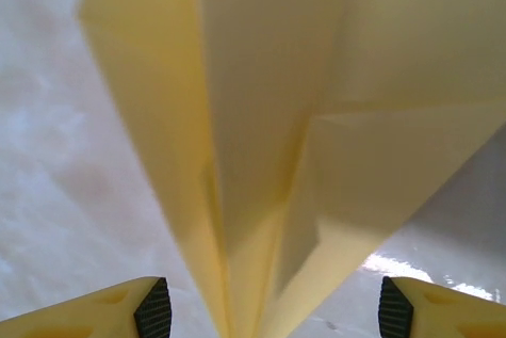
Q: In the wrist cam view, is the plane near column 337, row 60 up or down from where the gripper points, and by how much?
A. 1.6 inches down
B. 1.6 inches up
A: B
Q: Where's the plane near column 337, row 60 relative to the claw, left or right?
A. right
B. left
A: A
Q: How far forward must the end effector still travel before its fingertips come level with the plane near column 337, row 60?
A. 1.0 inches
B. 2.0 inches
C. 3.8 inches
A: B
